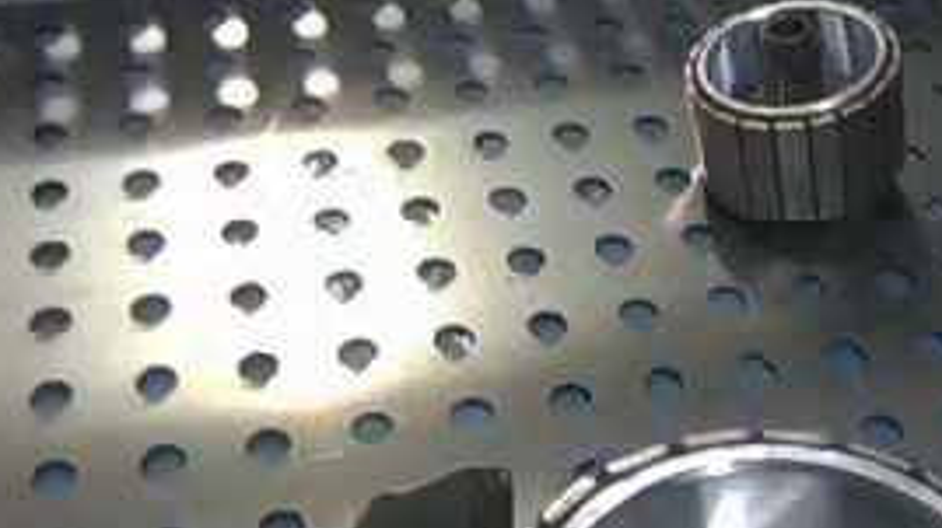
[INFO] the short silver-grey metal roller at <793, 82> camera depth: 22.5 cm.
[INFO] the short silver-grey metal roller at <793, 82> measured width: 3.2 cm.
